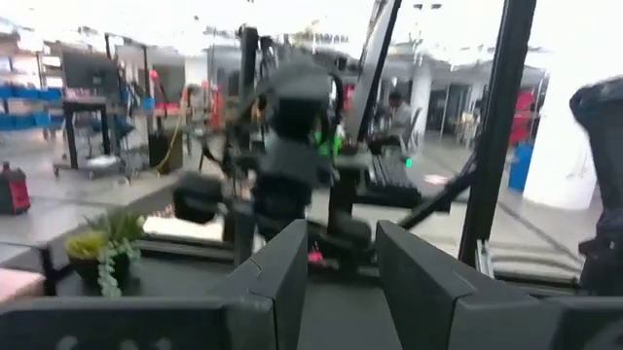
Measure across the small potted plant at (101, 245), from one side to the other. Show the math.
True size ≈ 10.1 cm
Edges: (78, 234), (133, 261)
Size in the image = sqrt((133 - 78)^2 + (261 - 234)^2) = 61 px
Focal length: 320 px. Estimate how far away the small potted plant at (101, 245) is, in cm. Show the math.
Depth = focal length * true size / size in the image = 320 * 10.1 / 61 = 53.0 cm
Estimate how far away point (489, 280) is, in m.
0.064
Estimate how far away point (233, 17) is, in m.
4.397
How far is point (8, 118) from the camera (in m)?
4.161
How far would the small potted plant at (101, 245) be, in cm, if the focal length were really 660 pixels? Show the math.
Depth = focal length * true size / size in the image = 660 * 10.1 / 61 = 109.3 cm
